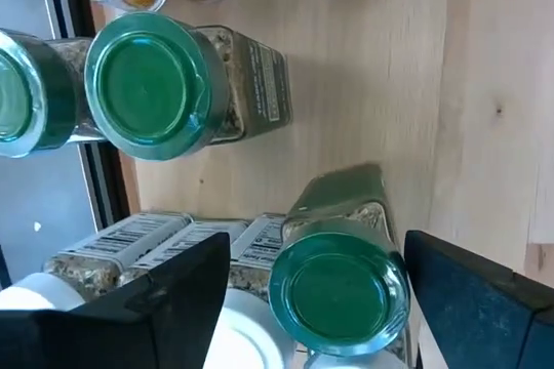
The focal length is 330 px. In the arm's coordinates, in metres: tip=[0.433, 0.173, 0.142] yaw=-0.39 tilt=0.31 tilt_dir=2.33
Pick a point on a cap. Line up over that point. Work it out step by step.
Cap: at (156, 80)
Spot straight below the gripper: (320, 245)
Error right in the picture ≈ -0.047 m
Error up in the picture ≈ 0.052 m
Picture right, in the arm's axes = (cos(yaw), sin(yaw)) = (cos(-0.39), sin(-0.39)) = (0.925, -0.380)
Picture up, in the arm's axes = (-sin(yaw), cos(yaw)) = (0.380, 0.925)
Move = error right × picture right + error up × picture up = -0.047 × (0.925, -0.380) + 0.052 × (0.380, 0.925) = (-0.024, 0.066) m
New position = tip + move = (0.433, 0.173) + (-0.024, 0.066) = (0.409, 0.239) m
Distance to move = √((-0.024)² + 0.066²) = 0.070 m
Already lined up (within 0.02 m)? 0.070 ≥ 0.02, so no
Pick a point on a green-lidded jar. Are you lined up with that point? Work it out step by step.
Green-lidded jar: at (18, 92)
Spot straight below the gripper: (320, 245)
Error right in the picture ≈ -0.099 m
Error up in the picture ≈ 0.050 m
Picture right, in the arm's axes = (cos(yaw), sin(yaw)) = (cos(-0.39), sin(-0.39)) = (0.925, -0.380)
Picture up, in the arm's axes = (-sin(yaw), cos(yaw)) = (0.380, 0.925)
Move = error right × picture right + error up × picture up = -0.099 × (0.925, -0.380) + 0.050 × (0.380, 0.925) = (-0.073, 0.084) m
New position = tip + move = (0.433, 0.173) + (-0.073, 0.084) = (0.360, 0.257) m
Distance to move = √((-0.073)² + 0.084²) = 0.111 m
Lined up (within 0.02 m)? 0.111 ≥ 0.02, so no
